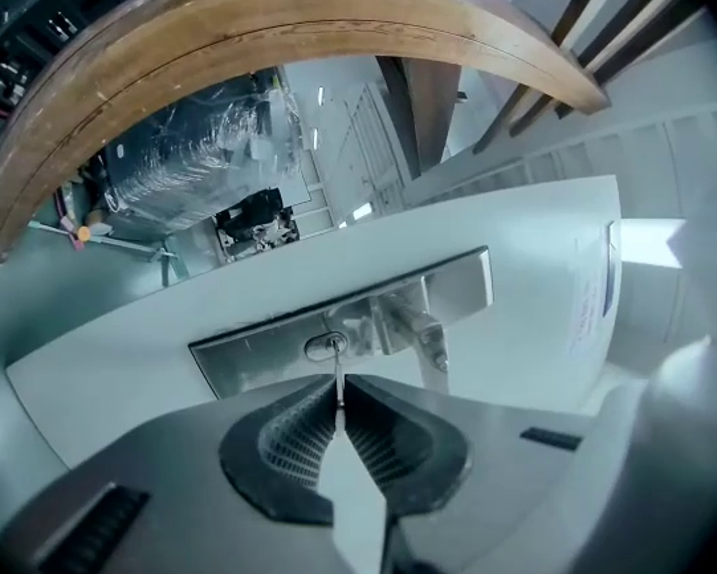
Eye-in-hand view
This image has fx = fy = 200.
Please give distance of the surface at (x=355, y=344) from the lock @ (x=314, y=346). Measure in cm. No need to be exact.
4
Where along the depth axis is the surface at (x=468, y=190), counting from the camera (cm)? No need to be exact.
173
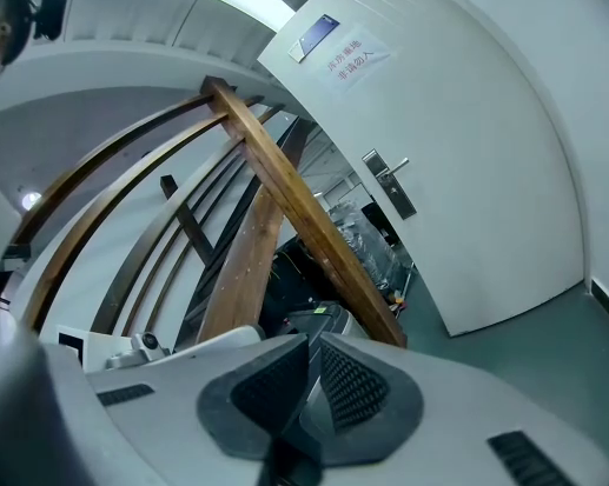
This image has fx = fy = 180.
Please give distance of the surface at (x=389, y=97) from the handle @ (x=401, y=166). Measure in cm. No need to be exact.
31
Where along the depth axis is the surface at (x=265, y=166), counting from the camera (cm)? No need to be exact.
96
